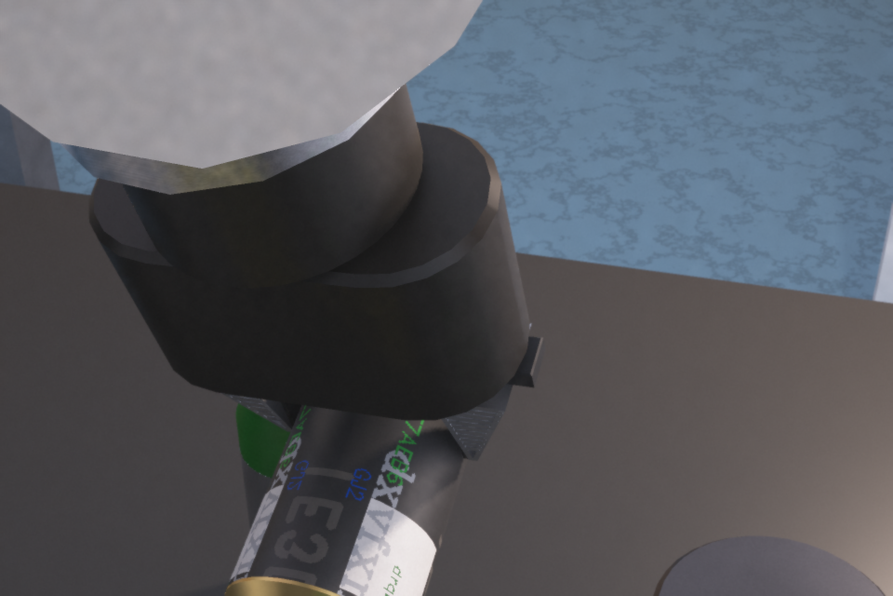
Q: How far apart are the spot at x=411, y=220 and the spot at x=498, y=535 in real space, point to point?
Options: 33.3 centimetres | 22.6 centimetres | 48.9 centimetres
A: 33.3 centimetres
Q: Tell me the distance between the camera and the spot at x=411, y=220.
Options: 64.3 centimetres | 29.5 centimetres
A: 29.5 centimetres
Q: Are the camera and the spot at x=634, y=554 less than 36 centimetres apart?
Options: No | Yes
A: No
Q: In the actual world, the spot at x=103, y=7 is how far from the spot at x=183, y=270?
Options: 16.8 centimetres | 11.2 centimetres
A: 11.2 centimetres
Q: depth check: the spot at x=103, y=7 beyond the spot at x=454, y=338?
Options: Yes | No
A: No
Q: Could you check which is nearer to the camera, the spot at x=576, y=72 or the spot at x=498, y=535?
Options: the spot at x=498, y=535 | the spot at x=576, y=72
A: the spot at x=498, y=535
